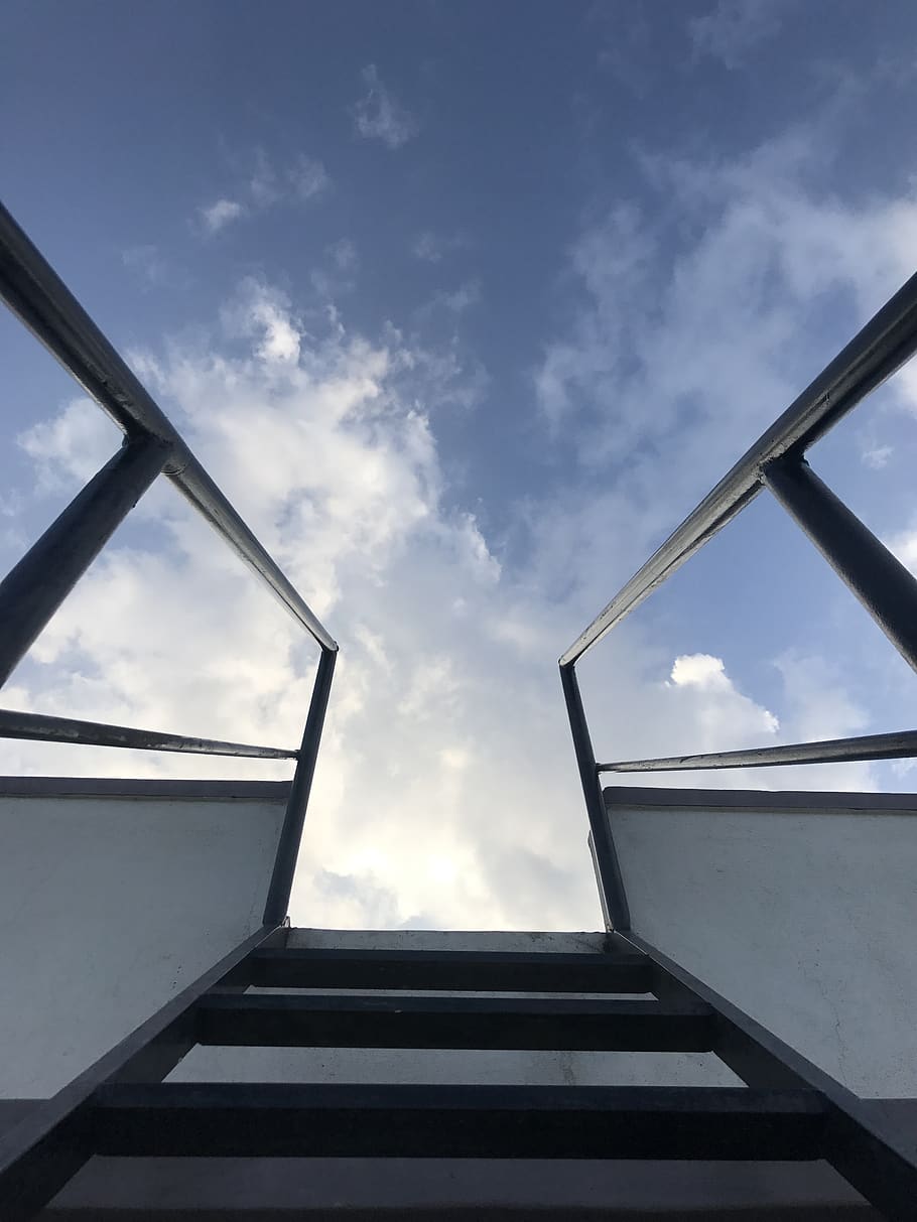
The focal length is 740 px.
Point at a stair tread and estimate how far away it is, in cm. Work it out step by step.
Location: (459, 1119)
Endpoints: (98, 1119), (819, 1125)
Span in pixels = sqrt((819 - 98)**2 + (1125 - 1119)**2) = 721 px
True span ~ 84.2 cm
Depth = focal length * true span / span in pixels = 740 * 84.2 / 721 = 86.4 cm
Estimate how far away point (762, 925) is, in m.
1.732
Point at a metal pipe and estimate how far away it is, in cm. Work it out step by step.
Location: (298, 796)
Endpoints: (271, 923), (328, 649)
Span in pixels = sqrt((328 - 271)**2 + (923 - 649)**2) = 280 px
True span ~ 65.9 cm
Depth = focal length * true span / span in pixels = 740 * 65.9 / 280 = 174.2 cm
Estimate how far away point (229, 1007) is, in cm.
109.0
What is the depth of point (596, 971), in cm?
135.8
